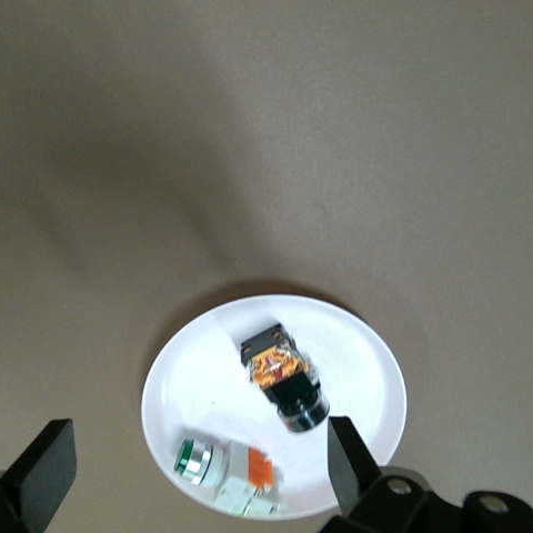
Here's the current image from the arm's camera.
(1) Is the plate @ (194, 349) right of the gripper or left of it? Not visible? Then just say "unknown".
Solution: Left.
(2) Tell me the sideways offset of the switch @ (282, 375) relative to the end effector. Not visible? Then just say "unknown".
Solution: 1.8 inches to the right.
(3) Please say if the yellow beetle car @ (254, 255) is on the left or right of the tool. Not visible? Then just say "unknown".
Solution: unknown
